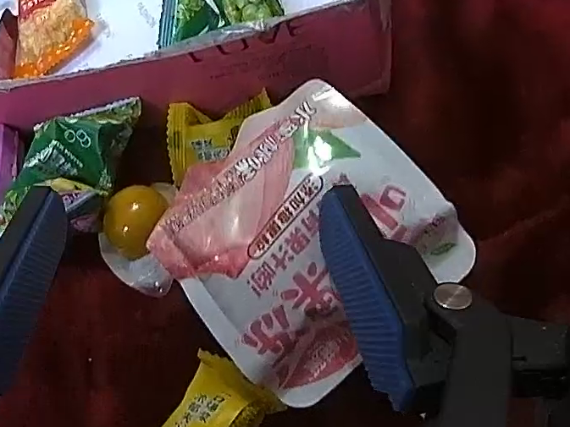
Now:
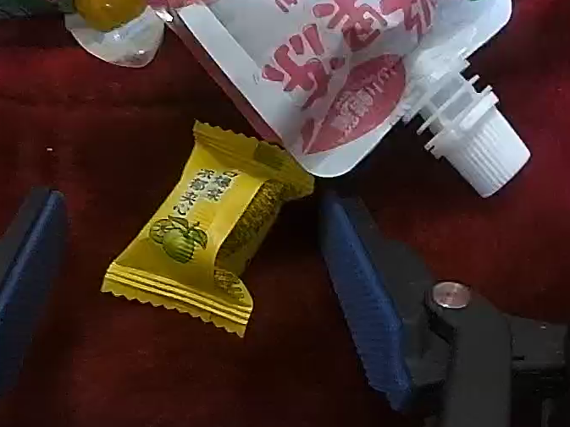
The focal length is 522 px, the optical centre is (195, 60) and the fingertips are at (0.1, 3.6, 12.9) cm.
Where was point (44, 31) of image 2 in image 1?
[81, 252]
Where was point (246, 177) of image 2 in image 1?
[232, 400]
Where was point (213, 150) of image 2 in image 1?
[213, 370]
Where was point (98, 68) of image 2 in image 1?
[125, 293]
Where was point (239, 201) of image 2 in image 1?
[223, 422]
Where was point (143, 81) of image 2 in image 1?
[160, 311]
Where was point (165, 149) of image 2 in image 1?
[177, 367]
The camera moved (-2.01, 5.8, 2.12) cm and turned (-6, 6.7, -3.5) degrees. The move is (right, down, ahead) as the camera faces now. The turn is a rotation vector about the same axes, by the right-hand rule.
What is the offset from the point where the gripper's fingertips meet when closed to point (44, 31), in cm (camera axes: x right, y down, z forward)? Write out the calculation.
Same point in image 1: (81, 252)
Lens distortion: too large to triangulate
Depth: about 16.4 cm
Right of the camera: about -4.9 cm
Down from the camera: about -0.9 cm
Offset = (right, down, depth) - fingertips = (-4.9, -0.9, 16.4) - (0.1, 3.6, 12.9) = (-5.0, -4.5, 3.5) cm
If I closed now, would that point be between the fingertips? no
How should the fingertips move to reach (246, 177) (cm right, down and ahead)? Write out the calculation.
Same point in image 1: (232, 400)
Lens distortion: too large to triangulate
Depth: about 11.2 cm
Right of the camera = (x - centre x) * depth / focal length = (246 - 195) * 11.2 / 522 = 1.1 cm
Down from the camera = (y - centre y) * depth / focal length = (177 - 60) * 11.2 / 522 = 2.5 cm
Offset = (right, down, depth) - fingertips = (1.1, 2.5, 11.2) - (0.1, 3.6, 12.9) = (1.0, -1.1, -1.7) cm
If I closed now, would that point be between the fingertips? maybe
